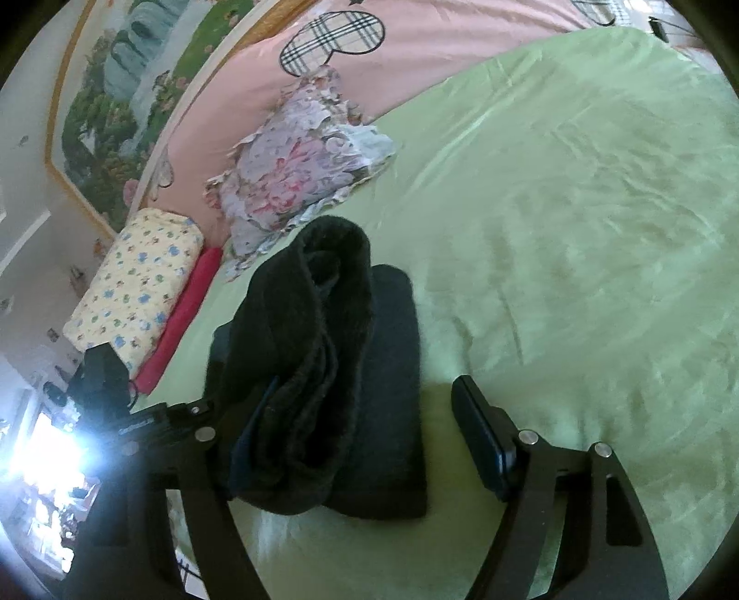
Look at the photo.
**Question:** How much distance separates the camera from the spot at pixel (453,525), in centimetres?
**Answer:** The range from the camera to the spot at pixel (453,525) is 7.6 cm.

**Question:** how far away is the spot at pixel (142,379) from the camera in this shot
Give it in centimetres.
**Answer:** The distance from the camera to the spot at pixel (142,379) is 54.2 cm.

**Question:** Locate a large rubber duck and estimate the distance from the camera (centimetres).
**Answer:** This image doesn't seem to have a large rubber duck in it.

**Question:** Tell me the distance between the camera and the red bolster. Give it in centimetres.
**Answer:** The distance between the lens and the red bolster is 62.9 cm.

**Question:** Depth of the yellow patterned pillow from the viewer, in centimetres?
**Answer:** From the viewpoint of this photo, the yellow patterned pillow is 60.0 cm away.

